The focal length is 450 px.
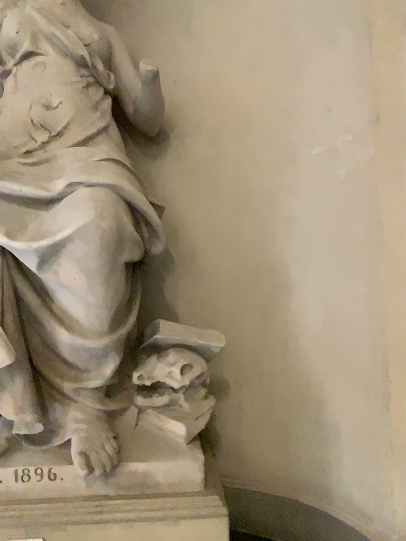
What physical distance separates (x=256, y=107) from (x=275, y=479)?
2.21 metres

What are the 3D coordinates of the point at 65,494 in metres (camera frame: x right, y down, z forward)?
(-0.58, 0.94, 1.88)

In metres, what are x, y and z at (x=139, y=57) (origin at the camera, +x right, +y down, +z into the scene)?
(-0.45, -1.48, 3.13)

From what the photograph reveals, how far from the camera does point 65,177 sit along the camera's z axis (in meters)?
1.87

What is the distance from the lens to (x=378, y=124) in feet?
6.92

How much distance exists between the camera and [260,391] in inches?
104

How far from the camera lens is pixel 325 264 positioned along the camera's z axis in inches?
94.3

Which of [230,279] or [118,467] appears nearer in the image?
[118,467]

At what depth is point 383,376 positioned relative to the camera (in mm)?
2023

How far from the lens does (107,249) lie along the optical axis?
5.79 ft

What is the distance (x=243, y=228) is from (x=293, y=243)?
355mm

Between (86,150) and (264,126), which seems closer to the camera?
(86,150)

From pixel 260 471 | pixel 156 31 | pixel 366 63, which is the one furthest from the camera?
pixel 156 31

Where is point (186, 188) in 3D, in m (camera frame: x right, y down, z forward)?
(-0.12, -0.53, 2.95)

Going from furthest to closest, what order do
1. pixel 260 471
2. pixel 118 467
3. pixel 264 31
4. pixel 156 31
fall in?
1. pixel 156 31
2. pixel 264 31
3. pixel 260 471
4. pixel 118 467

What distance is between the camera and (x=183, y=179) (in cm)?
296

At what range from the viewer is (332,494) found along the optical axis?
2293mm

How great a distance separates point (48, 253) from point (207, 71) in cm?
188

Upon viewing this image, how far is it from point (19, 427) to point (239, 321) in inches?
54.5

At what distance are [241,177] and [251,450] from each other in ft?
5.40

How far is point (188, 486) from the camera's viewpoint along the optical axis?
1927 mm

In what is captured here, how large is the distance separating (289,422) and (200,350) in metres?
0.73

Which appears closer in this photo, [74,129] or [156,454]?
[156,454]
